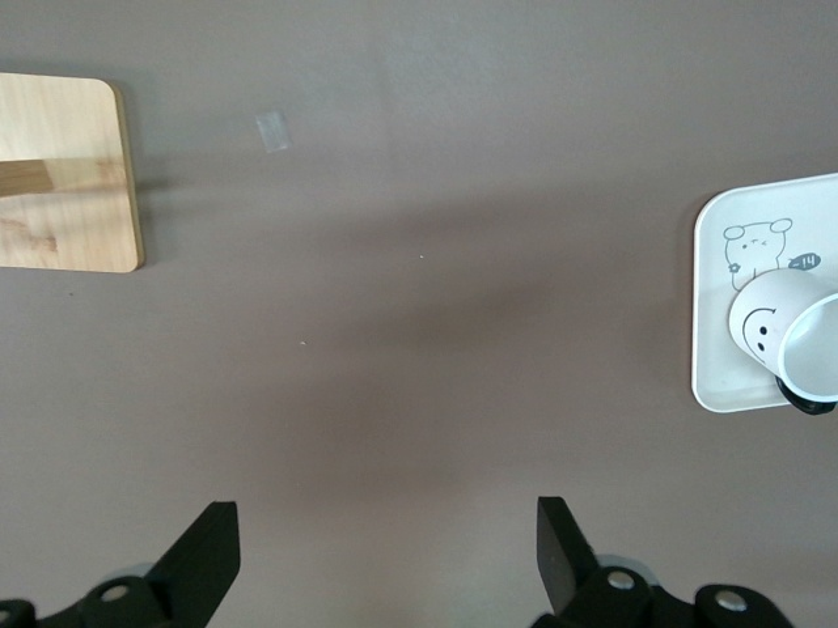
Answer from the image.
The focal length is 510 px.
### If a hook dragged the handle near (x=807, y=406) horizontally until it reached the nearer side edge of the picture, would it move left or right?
Right.

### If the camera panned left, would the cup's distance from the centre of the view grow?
Yes.

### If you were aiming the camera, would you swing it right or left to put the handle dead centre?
Right.

